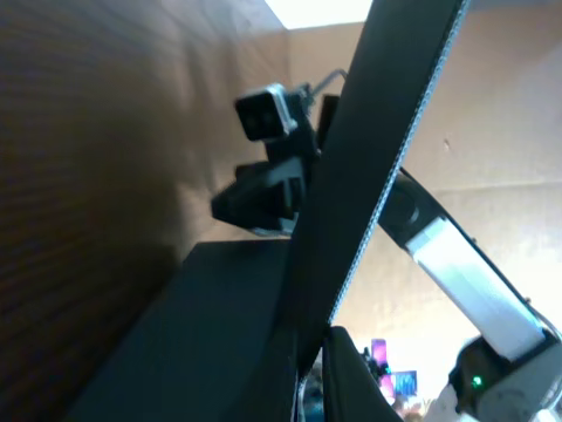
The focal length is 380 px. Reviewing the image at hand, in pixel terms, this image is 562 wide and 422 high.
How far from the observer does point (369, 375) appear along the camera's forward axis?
6.6 centimetres

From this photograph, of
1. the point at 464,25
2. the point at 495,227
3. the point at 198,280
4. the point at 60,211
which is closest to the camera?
the point at 60,211

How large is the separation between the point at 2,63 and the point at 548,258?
3.591 feet

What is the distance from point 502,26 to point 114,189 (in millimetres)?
918

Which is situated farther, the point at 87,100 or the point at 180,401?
the point at 87,100

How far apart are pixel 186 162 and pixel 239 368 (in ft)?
0.663

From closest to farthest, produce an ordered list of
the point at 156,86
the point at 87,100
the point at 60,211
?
the point at 60,211, the point at 87,100, the point at 156,86

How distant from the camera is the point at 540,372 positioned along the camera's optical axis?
359 millimetres

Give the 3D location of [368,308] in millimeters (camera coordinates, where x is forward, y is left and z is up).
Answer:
(1026, -240, -268)

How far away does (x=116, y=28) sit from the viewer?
0.248 m

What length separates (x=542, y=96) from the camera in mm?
823

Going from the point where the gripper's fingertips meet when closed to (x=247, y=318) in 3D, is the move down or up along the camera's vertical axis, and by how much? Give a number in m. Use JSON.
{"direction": "down", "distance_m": 0.030}

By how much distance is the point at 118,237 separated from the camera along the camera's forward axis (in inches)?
9.44

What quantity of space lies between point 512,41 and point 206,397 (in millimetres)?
966

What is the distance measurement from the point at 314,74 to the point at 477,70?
378 millimetres

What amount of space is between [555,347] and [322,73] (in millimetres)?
737

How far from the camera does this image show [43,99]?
0.189m

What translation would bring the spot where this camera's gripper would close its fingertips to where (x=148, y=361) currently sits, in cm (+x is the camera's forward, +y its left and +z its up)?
(10.6, 7.5, -4.4)

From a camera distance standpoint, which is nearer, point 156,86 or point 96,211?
point 96,211

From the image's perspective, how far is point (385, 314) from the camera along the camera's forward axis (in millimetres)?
1020

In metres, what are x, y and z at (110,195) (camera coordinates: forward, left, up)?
(0.235, 0.100, 0.009)

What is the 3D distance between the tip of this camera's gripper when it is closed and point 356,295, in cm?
97.1

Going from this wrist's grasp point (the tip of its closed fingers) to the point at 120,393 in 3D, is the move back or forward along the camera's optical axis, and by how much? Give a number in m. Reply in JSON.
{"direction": "forward", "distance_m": 0.088}

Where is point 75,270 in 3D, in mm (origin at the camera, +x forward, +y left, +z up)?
(202, 104, -30)

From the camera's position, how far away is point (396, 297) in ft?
3.291

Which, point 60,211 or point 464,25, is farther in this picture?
point 464,25

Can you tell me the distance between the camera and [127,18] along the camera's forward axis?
258mm
